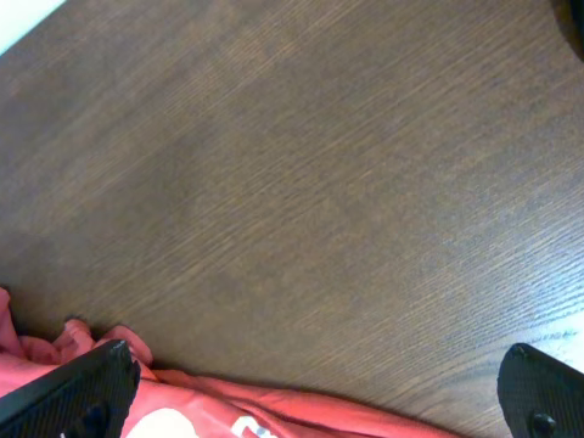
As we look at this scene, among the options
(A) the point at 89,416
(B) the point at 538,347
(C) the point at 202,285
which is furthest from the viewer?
(C) the point at 202,285

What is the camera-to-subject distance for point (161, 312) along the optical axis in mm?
320

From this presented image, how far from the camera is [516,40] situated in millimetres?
260

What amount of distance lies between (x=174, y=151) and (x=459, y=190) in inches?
8.51

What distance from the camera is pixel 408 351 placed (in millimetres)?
279

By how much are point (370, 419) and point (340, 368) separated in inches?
1.64

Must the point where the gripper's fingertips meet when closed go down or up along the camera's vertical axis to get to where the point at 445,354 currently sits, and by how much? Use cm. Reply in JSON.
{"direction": "down", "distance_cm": 6.2}

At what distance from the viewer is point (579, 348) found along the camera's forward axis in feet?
0.835

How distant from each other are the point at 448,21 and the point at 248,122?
6.30 inches

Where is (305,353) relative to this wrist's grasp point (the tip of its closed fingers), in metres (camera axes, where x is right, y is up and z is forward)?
(0.005, -0.066, 0.201)

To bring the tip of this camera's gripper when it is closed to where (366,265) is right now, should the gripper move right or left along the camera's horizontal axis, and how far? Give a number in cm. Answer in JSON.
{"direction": "right", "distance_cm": 4.9}

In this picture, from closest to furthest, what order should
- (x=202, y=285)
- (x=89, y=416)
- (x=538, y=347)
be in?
(x=89, y=416) < (x=538, y=347) < (x=202, y=285)

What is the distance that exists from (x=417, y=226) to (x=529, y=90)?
12.0cm

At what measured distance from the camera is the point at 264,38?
0.976 ft

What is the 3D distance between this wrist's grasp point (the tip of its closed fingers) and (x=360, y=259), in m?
0.196

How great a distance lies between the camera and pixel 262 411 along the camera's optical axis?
29.2cm

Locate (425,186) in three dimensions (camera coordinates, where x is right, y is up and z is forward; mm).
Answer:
(95, 23, 275)

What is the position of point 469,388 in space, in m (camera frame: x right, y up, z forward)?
(0.125, -0.120, 0.271)

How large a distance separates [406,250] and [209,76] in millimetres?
199

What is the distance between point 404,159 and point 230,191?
13.2 centimetres

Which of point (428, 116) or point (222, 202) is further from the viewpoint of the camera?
point (222, 202)

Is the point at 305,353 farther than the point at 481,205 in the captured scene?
Yes

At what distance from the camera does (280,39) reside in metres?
0.295

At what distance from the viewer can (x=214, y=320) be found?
0.311 m

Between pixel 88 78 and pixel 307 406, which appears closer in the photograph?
pixel 307 406

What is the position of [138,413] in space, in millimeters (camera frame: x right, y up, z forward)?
(-113, -143, 296)

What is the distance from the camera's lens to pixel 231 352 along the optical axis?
30.8cm
